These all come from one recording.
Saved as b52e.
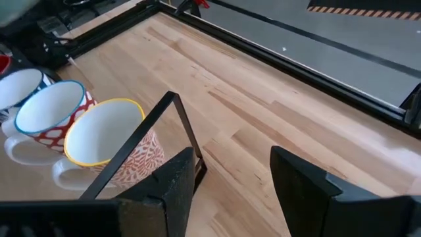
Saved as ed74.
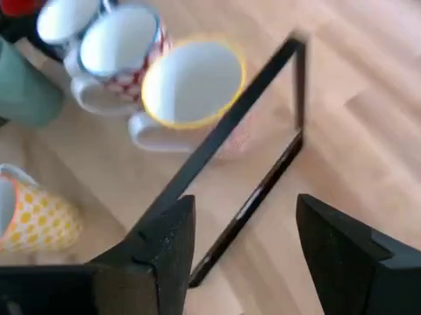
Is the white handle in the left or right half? Left
